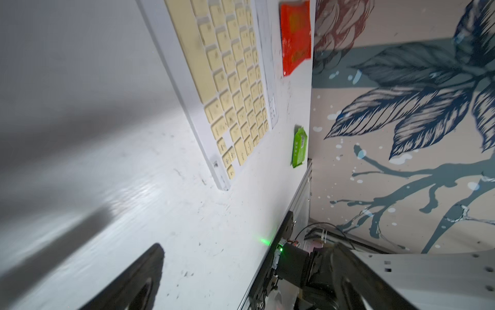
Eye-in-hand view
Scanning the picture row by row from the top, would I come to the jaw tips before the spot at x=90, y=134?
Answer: No.
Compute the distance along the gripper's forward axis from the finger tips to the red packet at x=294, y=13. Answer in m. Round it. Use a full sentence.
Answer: The axial distance from the jaws to the red packet at x=294, y=13 is 0.24 m.
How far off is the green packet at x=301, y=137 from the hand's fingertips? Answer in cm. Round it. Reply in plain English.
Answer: Straight-line range from the fingertips to the green packet at x=301, y=137: 31 cm.
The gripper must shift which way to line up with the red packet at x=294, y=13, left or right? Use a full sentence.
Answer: To bring the tool in line with the red packet at x=294, y=13, nudge it right.
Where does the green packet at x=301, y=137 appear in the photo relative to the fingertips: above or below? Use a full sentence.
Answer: The green packet at x=301, y=137 appears above the fingertips in the photo.
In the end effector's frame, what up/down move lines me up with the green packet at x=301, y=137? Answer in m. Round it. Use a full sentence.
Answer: The gripper's vertical error to the green packet at x=301, y=137, expressed in its own frame, is 0.05 m down.
